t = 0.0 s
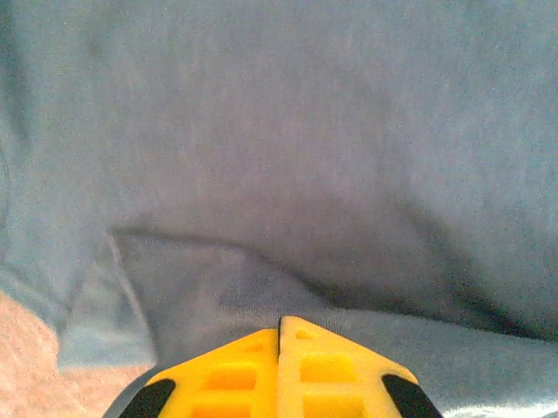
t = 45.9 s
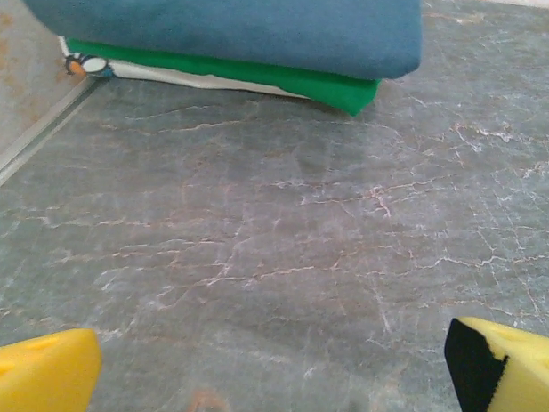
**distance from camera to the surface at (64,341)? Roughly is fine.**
0.08 metres

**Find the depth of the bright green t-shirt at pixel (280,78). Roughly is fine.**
0.23 metres

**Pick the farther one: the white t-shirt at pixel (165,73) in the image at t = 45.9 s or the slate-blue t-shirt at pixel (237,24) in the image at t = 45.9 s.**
the white t-shirt

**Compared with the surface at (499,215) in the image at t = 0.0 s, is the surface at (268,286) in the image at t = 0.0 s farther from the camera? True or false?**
true

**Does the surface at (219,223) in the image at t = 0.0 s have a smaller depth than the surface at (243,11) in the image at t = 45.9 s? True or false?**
true

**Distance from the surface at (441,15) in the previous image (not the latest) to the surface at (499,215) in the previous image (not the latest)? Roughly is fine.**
0.07 metres

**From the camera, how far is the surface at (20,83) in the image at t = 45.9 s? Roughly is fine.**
0.29 metres

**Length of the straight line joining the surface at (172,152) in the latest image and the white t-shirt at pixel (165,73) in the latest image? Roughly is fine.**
0.07 metres

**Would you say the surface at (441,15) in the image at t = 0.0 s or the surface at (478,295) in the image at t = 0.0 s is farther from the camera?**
the surface at (478,295) in the image at t = 0.0 s

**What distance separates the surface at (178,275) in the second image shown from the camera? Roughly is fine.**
0.18 metres

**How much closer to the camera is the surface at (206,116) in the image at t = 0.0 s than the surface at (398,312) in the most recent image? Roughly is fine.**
0.04 metres

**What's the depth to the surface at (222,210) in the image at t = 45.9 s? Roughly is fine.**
0.20 metres

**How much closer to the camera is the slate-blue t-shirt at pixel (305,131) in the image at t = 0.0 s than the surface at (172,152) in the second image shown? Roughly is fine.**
0.11 metres

